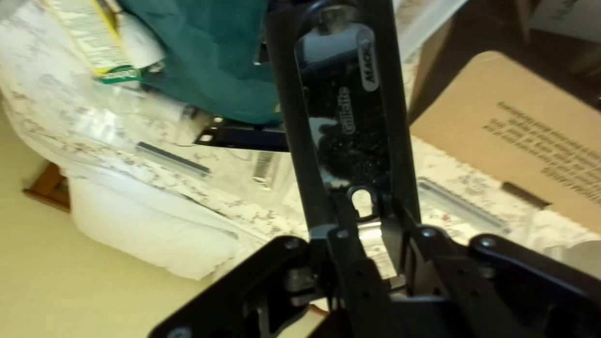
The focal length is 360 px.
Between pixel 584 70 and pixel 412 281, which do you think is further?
pixel 584 70

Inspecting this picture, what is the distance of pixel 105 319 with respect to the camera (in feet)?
4.654

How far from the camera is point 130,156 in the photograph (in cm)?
121.9

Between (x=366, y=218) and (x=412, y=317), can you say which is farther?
(x=366, y=218)

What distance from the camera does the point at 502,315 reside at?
0.078 meters

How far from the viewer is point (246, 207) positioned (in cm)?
127.1

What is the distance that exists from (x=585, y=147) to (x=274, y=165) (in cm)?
39.9

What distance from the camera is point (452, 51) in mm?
276

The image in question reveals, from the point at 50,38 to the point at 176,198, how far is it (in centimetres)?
71.5

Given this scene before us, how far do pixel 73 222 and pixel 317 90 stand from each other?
1686 millimetres

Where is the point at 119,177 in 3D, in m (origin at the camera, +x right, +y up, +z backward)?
(-0.690, -0.034, -1.366)

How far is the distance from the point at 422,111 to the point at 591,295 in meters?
0.227

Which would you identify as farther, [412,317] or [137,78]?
[137,78]

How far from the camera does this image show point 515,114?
0.934ft

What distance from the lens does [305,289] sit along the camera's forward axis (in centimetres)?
12.0

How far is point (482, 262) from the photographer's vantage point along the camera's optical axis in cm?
11.6

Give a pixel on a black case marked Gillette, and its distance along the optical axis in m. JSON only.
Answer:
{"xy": [348, 110], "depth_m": 0.159}

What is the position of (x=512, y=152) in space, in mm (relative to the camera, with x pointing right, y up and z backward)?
(187, 15, -314)
